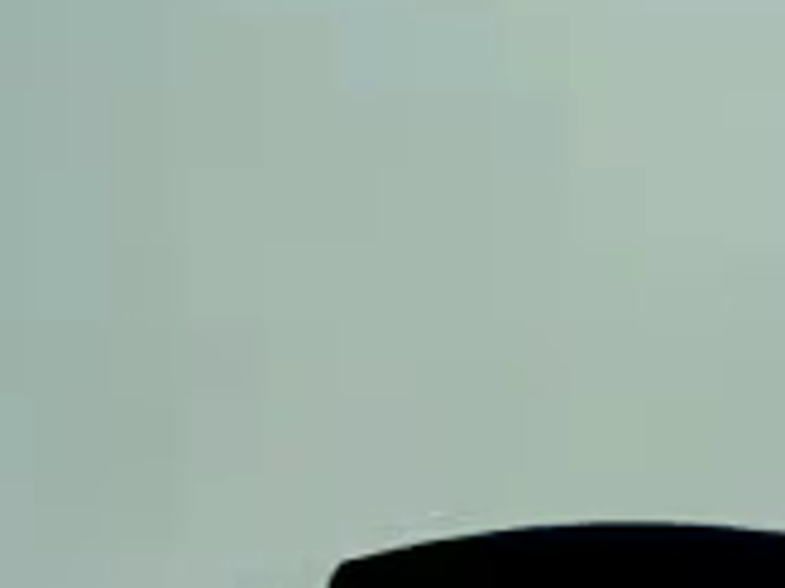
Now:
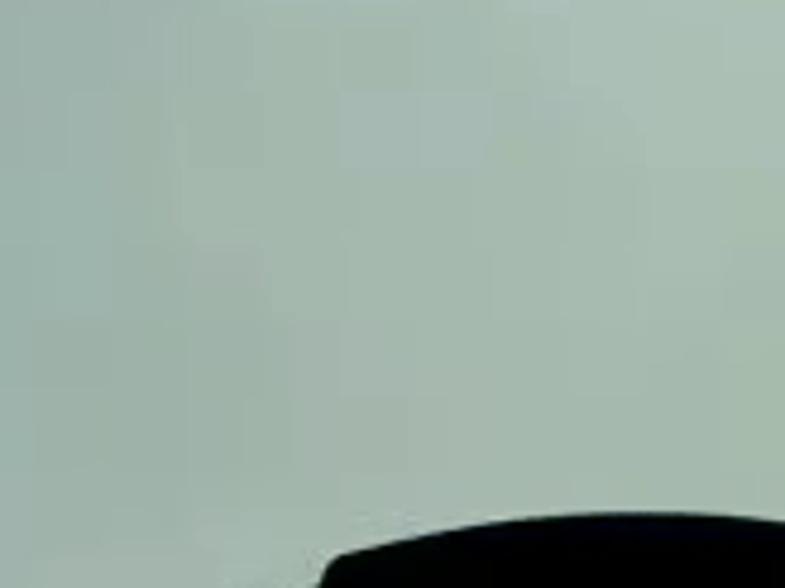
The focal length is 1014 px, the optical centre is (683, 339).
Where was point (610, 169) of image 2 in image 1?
[601, 190]
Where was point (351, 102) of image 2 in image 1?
[345, 120]
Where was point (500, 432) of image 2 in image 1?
[490, 449]
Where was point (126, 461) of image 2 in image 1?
[118, 471]
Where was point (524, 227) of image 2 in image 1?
[515, 246]
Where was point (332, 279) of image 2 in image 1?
[324, 295]
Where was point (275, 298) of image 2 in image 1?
[267, 313]
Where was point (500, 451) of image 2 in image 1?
[490, 468]
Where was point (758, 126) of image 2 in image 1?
[748, 150]
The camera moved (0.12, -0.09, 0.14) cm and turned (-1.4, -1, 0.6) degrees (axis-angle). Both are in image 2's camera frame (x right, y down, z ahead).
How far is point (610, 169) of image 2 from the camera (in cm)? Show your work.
Same point in image 1: (601, 190)
Lens distortion: small
Without the rotation = (601, 190) rotated by (1.4, 1, -0.6) degrees = (617, 166)
Disparity in x = 617 − 610 = 7 px, too small to triangulate
Depth by eye ≈ 22.8 cm
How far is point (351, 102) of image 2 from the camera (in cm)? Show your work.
Same point in image 1: (345, 120)
Lens distortion: too large to triangulate
Depth by eye ≈ 22.7 cm
